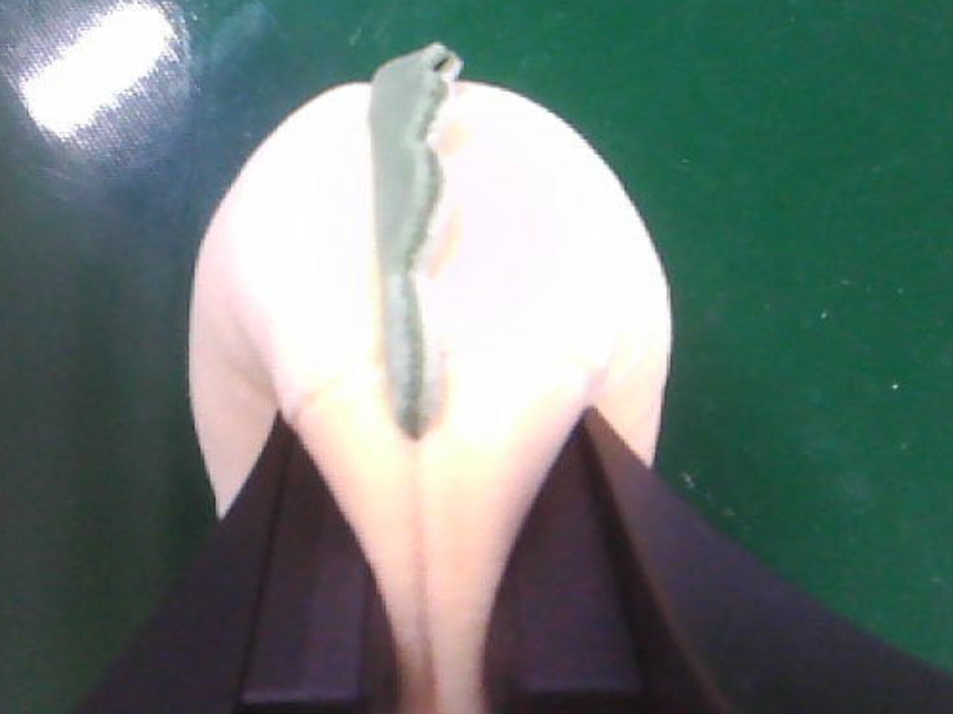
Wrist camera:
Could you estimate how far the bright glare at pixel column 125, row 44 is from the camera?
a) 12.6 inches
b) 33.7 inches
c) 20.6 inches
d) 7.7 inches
d
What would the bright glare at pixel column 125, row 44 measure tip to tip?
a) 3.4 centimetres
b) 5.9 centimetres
a
